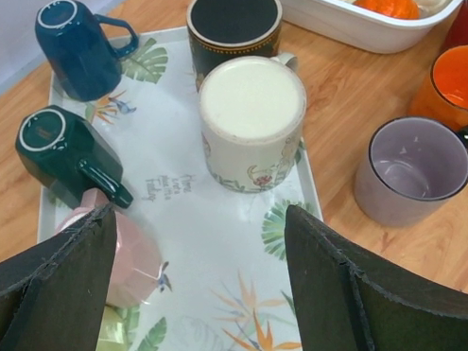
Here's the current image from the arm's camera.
Prompt: A crop window starts centred on the image; to move it farther from the pink mug @ 138,260, should it slide right or left?
Response: Right.

Prompt: Is it false that the handle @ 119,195 sits right of the photo's centre?
Response: Yes.

Prompt: Suppose the image is cut down the middle and the two halves trade places. Would the dark green mug @ 69,157 then sit in the right-hand half?
Response: Yes.

Prompt: If this photo were turned upside down, which would then appear lower in it: the pink mug @ 138,260 or the handle?
Response: The handle.

Prompt: If the handle were pushed a little toward the left edge of the frame, would it get farther from the centre?
Response: Yes.

